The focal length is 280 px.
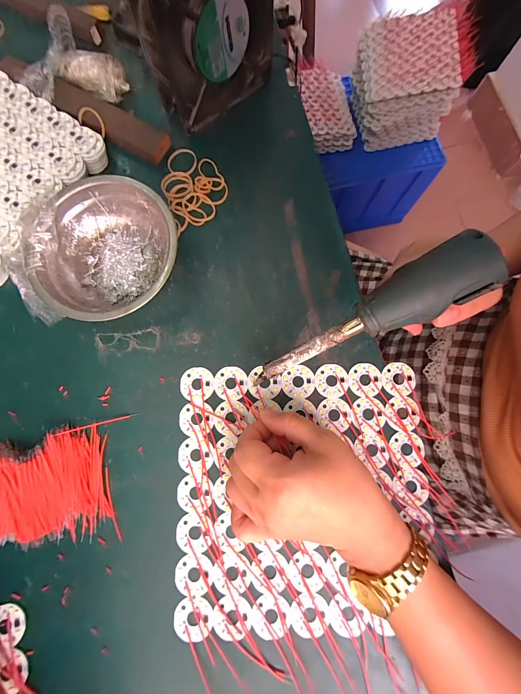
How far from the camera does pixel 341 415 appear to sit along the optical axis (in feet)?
0.81

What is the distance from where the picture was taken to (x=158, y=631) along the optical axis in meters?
0.22

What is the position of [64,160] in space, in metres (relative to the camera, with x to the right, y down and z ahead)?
(-0.195, -0.186, 0.275)

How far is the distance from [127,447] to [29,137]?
32.5 centimetres

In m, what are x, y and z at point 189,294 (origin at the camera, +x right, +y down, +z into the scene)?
(-0.069, -0.051, 0.269)

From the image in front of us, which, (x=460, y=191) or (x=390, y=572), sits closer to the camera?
(x=390, y=572)

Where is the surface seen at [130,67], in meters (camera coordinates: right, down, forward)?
(-0.149, -0.322, 0.316)

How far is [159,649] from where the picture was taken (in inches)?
8.46

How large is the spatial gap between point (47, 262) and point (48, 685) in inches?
13.06

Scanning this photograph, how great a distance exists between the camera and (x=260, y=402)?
0.818 feet

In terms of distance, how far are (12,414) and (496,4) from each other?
1.83 m

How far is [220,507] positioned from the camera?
0.23 meters

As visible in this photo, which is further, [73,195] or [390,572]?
[73,195]

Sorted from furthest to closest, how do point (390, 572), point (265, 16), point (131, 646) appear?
point (265, 16) → point (131, 646) → point (390, 572)

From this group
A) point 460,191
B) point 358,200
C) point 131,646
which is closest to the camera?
point 131,646

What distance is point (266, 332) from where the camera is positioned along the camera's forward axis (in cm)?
26.3

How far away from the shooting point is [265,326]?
26.5cm

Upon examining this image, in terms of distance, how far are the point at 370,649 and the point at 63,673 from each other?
0.24 m

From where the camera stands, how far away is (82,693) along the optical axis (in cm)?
20.9

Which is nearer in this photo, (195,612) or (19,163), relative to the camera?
(195,612)

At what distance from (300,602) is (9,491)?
0.820ft

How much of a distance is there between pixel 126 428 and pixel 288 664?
22.7cm

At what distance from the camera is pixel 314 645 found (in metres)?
0.22
